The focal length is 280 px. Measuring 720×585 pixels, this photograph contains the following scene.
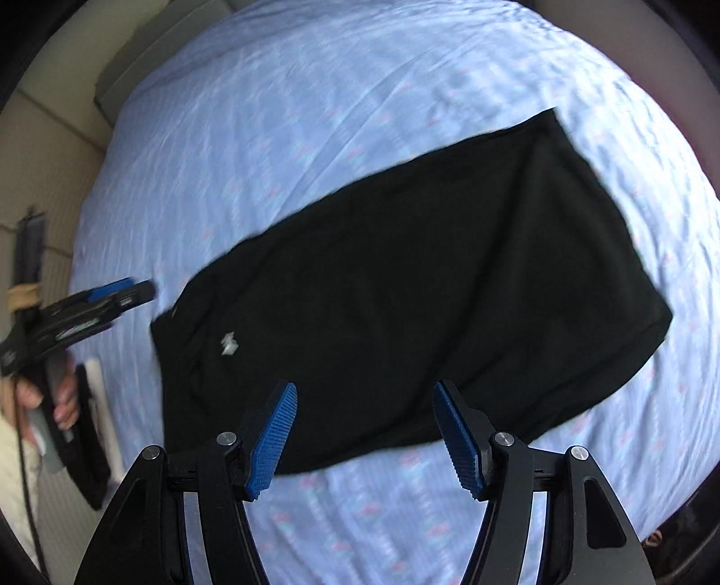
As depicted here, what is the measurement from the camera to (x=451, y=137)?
0.248m

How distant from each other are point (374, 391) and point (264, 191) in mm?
252

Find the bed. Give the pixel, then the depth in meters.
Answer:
(315, 113), 0.304 meters

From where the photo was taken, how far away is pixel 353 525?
206 mm

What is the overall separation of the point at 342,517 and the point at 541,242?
0.313 meters

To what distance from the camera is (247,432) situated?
7.5 cm

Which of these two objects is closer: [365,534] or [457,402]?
[457,402]

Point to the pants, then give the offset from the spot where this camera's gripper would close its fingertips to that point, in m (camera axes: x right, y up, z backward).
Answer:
[405, 279], offset (0.033, 0.061, -0.101)

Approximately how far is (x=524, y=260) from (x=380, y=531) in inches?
11.00

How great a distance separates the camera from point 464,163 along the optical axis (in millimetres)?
234

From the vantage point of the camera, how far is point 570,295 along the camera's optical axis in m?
0.188

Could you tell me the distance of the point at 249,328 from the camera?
9.91 inches

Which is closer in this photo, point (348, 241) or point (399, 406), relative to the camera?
point (399, 406)

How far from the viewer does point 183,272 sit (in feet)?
0.999

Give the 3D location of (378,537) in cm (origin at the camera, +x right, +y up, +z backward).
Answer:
(1.3, -21.9, -19.9)

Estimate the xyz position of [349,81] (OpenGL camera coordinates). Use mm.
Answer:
(-22, 338, -306)

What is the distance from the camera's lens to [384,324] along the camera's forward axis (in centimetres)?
22.8

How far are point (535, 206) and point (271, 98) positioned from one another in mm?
422
